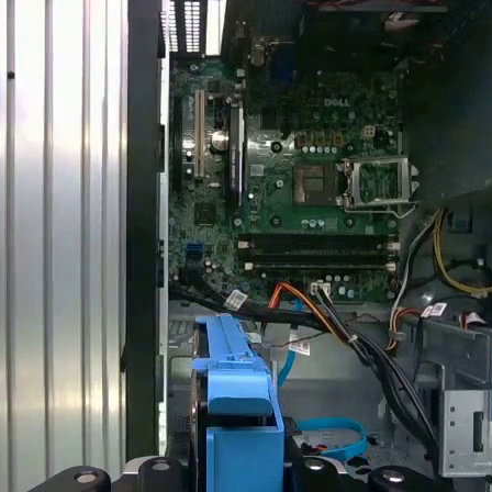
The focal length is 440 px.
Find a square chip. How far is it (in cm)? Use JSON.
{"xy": [315, 180], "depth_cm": 43.9}
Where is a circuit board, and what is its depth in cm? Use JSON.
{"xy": [303, 132], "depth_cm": 44.0}
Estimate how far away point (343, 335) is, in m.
0.387
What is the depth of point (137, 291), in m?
0.282
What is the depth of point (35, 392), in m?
0.457
